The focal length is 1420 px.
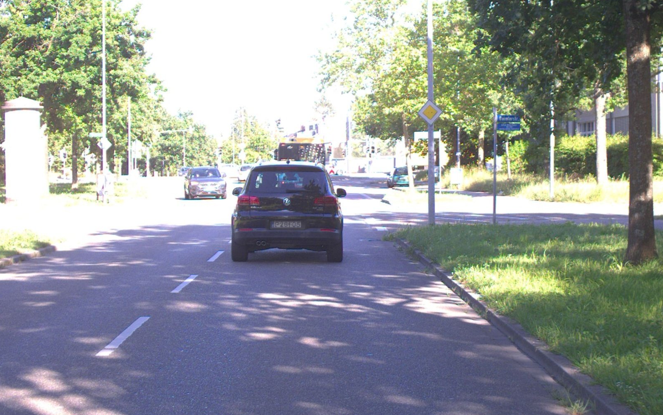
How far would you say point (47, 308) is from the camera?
16.0m

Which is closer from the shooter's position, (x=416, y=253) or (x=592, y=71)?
(x=592, y=71)

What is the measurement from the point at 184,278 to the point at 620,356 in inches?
400

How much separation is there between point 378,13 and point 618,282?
47539 millimetres

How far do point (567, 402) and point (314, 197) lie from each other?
13.0 m

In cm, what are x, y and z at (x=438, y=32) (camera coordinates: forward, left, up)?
(6345, -481, 778)

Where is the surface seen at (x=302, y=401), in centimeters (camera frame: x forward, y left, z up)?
(950, 20, -129)

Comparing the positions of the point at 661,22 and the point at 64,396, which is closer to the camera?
the point at 64,396

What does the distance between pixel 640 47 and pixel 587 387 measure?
9.74m

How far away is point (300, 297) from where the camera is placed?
17019 mm

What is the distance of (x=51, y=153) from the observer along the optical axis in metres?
56.4

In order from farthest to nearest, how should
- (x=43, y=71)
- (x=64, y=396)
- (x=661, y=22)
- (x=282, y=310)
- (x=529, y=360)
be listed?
(x=43, y=71)
(x=661, y=22)
(x=282, y=310)
(x=529, y=360)
(x=64, y=396)

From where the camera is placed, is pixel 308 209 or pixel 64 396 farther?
pixel 308 209

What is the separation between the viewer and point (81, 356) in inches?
464

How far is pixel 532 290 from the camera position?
15359mm

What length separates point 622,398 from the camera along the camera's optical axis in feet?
29.4

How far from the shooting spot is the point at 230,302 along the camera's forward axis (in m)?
16.5

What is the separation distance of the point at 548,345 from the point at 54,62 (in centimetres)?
5281

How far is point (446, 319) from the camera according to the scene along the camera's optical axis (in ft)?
48.2

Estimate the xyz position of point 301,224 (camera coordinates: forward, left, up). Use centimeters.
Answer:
(2228, 47, -26)

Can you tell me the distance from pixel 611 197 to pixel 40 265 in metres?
31.2

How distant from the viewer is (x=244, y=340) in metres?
12.8

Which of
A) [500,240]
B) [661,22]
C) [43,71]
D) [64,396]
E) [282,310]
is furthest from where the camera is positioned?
[43,71]
